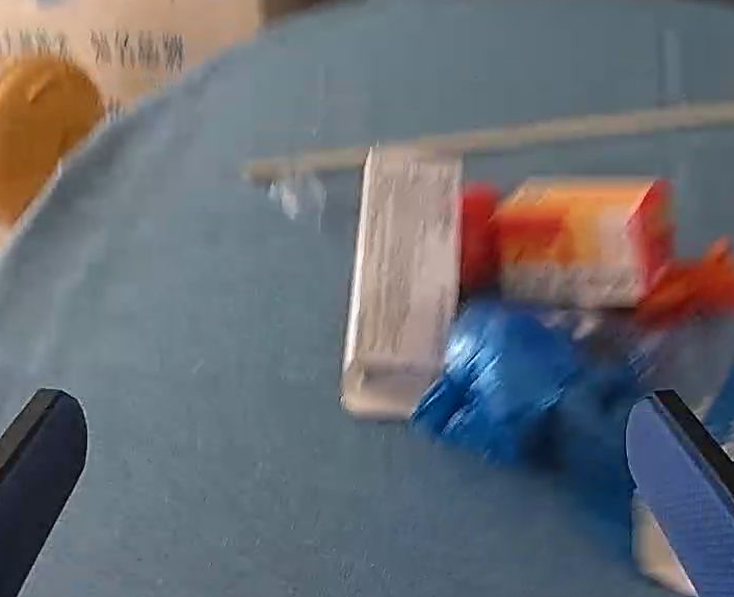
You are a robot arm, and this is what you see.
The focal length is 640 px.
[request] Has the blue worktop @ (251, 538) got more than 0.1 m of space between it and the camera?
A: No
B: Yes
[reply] B: Yes
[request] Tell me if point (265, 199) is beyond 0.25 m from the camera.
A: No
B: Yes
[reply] B: Yes
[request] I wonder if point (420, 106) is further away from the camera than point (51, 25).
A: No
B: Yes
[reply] A: No
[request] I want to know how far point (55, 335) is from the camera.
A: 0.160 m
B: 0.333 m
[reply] B: 0.333 m
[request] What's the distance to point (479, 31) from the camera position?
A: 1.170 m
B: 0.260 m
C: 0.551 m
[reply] C: 0.551 m
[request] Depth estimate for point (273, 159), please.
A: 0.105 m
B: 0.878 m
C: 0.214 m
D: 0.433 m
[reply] D: 0.433 m
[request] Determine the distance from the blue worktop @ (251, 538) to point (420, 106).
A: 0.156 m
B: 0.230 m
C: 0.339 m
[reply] C: 0.339 m
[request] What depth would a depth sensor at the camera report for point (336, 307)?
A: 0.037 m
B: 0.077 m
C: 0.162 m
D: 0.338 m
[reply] D: 0.338 m
